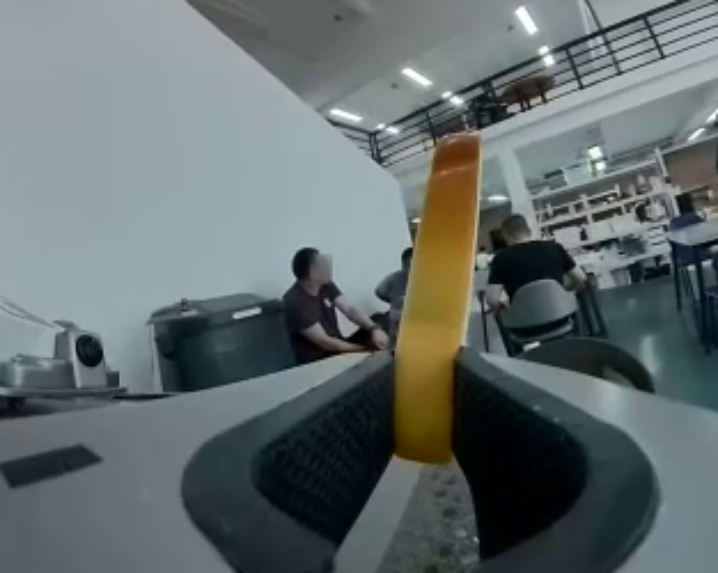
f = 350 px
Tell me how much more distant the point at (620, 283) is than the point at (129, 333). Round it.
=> 228 cm.
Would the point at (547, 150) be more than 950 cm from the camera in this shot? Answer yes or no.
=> No.
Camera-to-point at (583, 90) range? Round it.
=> 340 cm.
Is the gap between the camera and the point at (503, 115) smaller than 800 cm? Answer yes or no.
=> Yes.
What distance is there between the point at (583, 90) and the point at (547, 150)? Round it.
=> 120 cm.
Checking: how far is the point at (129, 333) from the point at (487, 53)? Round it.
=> 698 cm.
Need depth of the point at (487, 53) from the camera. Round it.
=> 537 cm.
